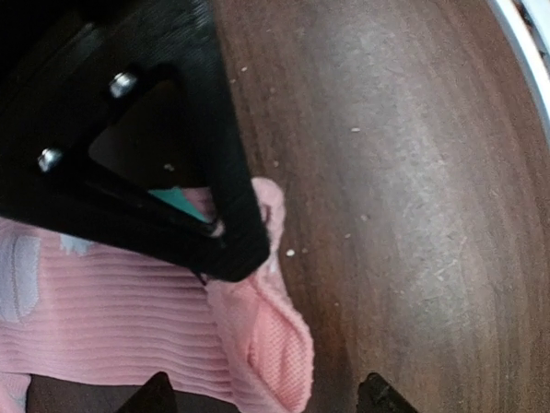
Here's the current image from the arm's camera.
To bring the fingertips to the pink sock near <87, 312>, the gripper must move 7.8 centimetres left, 0.5 centimetres up and 2.9 centimetres forward.
